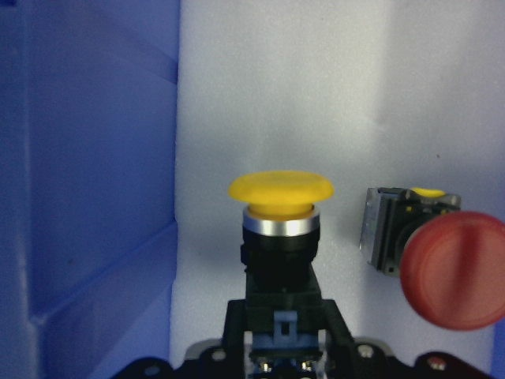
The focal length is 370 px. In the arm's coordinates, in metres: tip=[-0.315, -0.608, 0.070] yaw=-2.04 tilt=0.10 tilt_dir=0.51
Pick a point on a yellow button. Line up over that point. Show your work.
Yellow button: at (274, 193)
Where the gripper would land: (281, 321)
Error right in the image ≈ 0.000 m
Error up in the image ≈ 0.058 m
Image right, in the arm's axes = (cos(yaw), sin(yaw)) = (cos(-2.04), sin(-2.04)) = (-0.452, -0.892)
Image up, in the arm's axes = (-sin(yaw), cos(yaw)) = (0.892, -0.452)
Move = error right · image right + error up · image up = 0.000 · (-0.452, -0.892) + 0.058 · (0.892, -0.452) = (0.052, -0.026) m
Goal = tip + move = (-0.315, -0.608) + (0.052, -0.026) = (-0.263, -0.634) m
Distance to move = √(0.052² + (-0.026)²) = 0.058 m
Lined up before the move (within 0.02 m)? 0.058 ≥ 0.02, so no
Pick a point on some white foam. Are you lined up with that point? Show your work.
White foam: at (364, 94)
Where the gripper would land: (281, 321)
Error right in the image ≈ 0.043 m
Error up in the image ≈ 0.103 m
Image right, in the arm's axes = (cos(yaw), sin(yaw)) = (cos(-2.04), sin(-2.04)) = (-0.452, -0.892)
Image up, in the arm's axes = (-sin(yaw), cos(yaw)) = (0.892, -0.452)
Move = error right · image right + error up · image up = 0.043 · (-0.452, -0.892) + 0.103 · (0.892, -0.452) = (0.072, -0.085) m
Goal = tip + move = (-0.315, -0.608) + (0.072, -0.085) = (-0.243, -0.693) m
Distance to move = √(0.072² + (-0.085)²) = 0.111 m
Lined up (within 0.02 m)? 0.111 ≥ 0.02, so no
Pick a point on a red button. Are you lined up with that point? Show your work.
Red button: at (453, 260)
Where the gripper would land: (281, 321)
Error right in the image ≈ 0.054 m
Error up in the image ≈ 0.037 m
Image right, in the arm's axes = (cos(yaw), sin(yaw)) = (cos(-2.04), sin(-2.04)) = (-0.452, -0.892)
Image up, in the arm's axes = (-sin(yaw), cos(yaw)) = (0.892, -0.452)
Move = error right · image right + error up · image up = 0.054 · (-0.452, -0.892) + 0.037 · (0.892, -0.452) = (0.009, -0.065) m
Goal = tip + move = (-0.315, -0.608) + (0.009, -0.065) = (-0.306, -0.673) m
Distance to move = √(0.009² + (-0.065)²) = 0.066 m
Lined up (within 0.02 m)? 0.066 ≥ 0.02, so no
